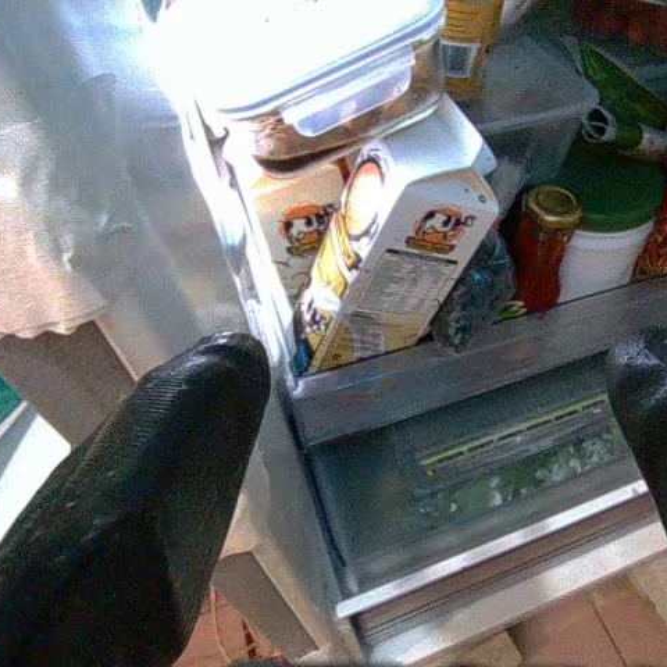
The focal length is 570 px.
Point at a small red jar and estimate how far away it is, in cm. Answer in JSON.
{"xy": [544, 242], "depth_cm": 39.1}
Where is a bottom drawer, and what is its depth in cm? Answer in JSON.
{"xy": [514, 473], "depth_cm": 48.1}
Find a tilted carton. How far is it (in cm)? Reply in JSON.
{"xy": [384, 256], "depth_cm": 33.3}
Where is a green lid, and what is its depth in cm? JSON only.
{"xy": [610, 192], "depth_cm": 41.0}
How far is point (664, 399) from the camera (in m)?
0.082
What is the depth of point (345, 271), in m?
0.350
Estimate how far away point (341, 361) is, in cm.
39.7
